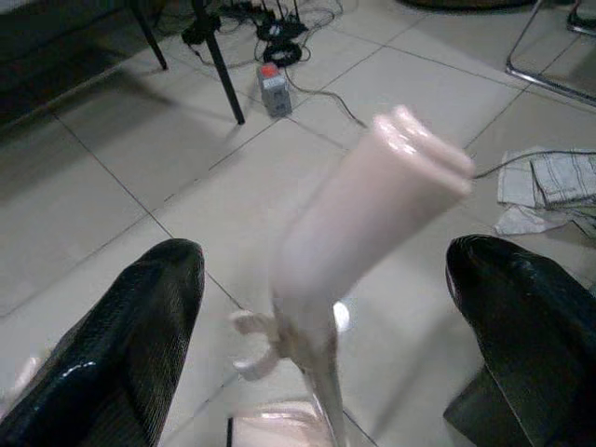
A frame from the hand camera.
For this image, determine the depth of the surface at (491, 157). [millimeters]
1007
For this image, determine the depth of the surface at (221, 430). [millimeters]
731
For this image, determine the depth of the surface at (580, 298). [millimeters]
64
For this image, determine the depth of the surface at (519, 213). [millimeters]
891
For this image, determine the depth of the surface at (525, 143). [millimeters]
1016
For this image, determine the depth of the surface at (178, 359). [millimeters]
85
